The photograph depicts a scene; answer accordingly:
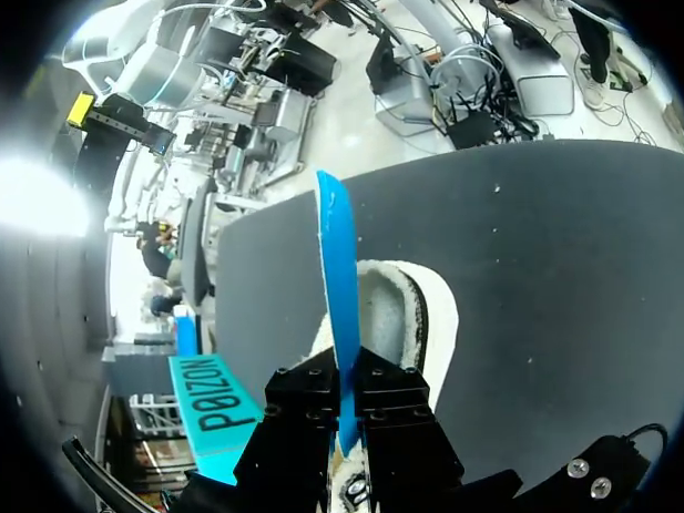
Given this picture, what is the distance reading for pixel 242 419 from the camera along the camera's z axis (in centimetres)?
30.6

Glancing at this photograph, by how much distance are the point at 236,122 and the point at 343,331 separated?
216.6 cm

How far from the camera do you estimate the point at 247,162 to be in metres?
2.728

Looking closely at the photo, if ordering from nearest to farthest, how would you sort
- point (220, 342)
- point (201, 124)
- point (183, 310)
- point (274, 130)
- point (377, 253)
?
point (377, 253) → point (220, 342) → point (183, 310) → point (274, 130) → point (201, 124)

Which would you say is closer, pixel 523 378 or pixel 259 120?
pixel 523 378

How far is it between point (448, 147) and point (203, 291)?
4.403 feet

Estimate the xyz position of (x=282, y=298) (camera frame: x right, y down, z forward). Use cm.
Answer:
(-8.2, 5.7, 30.9)

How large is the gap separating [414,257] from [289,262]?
7.04 inches

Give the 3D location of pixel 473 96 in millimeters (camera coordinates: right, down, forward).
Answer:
(507, -632, 647)

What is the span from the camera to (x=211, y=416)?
29.0 centimetres

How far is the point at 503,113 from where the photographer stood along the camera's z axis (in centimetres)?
59.3

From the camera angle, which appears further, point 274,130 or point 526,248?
point 274,130

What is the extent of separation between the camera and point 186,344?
112.7 centimetres

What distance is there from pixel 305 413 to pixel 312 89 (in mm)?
2219

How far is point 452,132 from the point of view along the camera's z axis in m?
0.749

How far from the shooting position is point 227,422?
0.286 metres

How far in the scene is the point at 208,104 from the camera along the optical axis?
1.386 m
